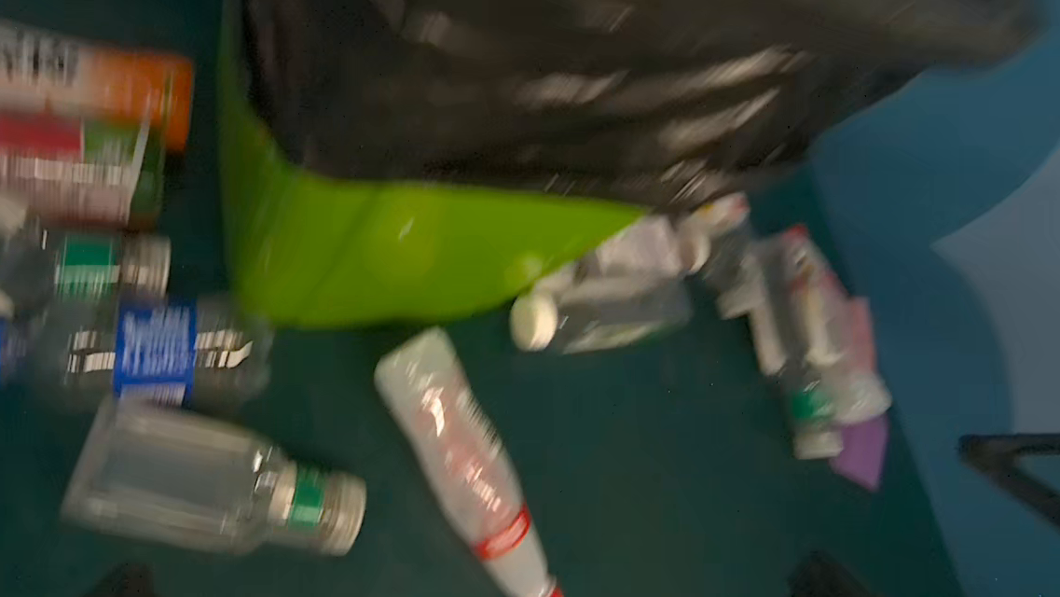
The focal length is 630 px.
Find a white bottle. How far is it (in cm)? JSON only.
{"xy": [422, 383], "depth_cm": 41.0}
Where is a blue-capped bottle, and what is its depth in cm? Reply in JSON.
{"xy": [180, 352], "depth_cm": 35.5}
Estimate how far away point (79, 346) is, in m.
0.339
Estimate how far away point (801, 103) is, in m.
0.259
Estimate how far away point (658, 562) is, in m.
0.504
